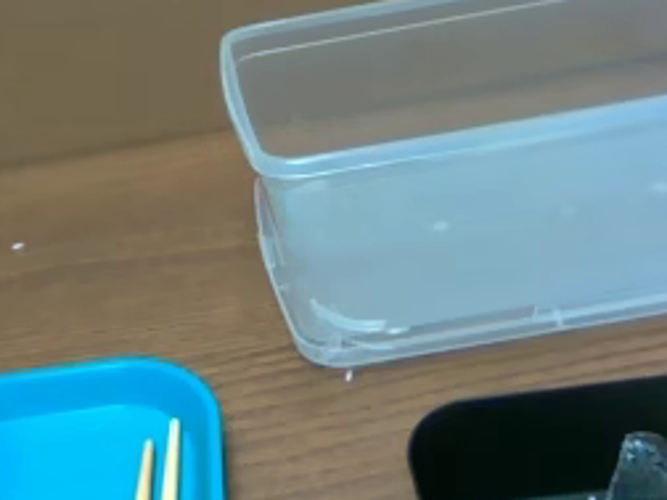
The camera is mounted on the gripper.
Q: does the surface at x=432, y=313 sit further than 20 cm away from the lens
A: Yes
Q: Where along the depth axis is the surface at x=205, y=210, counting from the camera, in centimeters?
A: 52.9
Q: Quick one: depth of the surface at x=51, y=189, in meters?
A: 0.576
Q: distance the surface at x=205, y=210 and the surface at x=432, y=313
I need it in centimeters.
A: 18.7
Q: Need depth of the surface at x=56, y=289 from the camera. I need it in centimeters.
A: 46.7
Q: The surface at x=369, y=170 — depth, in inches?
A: 13.5
